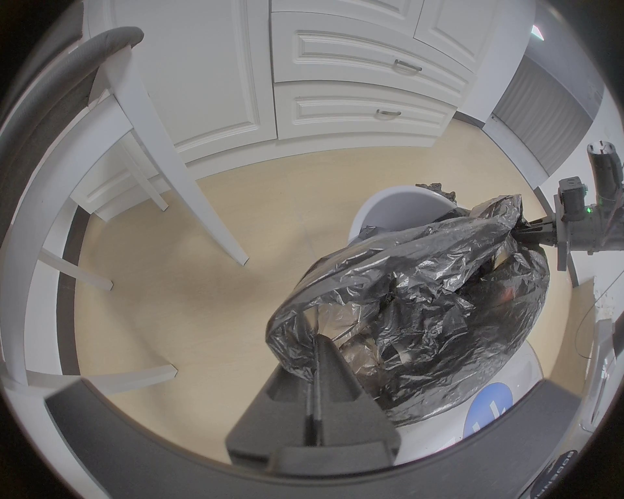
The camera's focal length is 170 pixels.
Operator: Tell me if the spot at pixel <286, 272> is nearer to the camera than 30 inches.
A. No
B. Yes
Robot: B
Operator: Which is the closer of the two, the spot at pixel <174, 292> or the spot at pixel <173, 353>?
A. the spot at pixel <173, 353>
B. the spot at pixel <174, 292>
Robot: A
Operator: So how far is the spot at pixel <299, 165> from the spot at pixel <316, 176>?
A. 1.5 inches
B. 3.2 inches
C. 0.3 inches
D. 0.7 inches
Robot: B
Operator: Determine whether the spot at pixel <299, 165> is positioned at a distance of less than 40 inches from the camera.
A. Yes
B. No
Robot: A
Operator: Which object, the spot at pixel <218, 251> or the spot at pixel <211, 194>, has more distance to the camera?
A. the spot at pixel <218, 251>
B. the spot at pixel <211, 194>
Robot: B
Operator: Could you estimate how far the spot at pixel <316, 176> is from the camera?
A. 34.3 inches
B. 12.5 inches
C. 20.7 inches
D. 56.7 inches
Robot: C
